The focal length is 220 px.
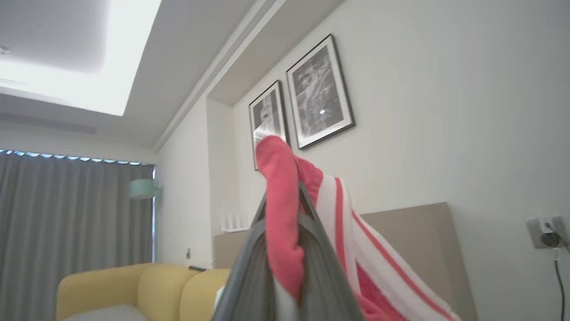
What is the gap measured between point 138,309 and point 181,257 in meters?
0.502

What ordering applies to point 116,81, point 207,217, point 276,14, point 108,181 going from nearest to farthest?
point 276,14, point 207,217, point 116,81, point 108,181

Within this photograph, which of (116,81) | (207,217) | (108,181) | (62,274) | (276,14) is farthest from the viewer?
(108,181)

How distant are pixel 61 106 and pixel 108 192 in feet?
3.899

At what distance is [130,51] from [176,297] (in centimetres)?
189.8

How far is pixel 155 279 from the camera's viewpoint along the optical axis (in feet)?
5.097

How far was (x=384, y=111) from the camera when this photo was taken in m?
1.090

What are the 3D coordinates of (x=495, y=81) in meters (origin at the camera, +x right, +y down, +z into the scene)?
(0.763, -0.321, 0.751)

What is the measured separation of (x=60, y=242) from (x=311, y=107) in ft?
10.509

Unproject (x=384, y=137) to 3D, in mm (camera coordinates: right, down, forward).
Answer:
(489, -160, 1067)

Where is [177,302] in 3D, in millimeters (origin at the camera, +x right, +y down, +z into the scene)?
(-615, 757, 1211)

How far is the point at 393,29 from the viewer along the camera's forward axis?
1109 millimetres

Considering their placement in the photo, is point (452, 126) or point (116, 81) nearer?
point (452, 126)

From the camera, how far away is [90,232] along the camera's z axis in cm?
261.0

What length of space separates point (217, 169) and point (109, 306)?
1628 millimetres

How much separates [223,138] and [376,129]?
4.619 feet

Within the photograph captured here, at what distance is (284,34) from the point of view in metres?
1.532

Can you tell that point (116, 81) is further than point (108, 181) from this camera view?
No

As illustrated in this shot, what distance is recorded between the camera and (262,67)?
70.31 inches

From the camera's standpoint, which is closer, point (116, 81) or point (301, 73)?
point (301, 73)

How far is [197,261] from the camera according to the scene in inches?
69.92

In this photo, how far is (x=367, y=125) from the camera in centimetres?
113.8

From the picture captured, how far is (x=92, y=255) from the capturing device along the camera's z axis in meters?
2.571
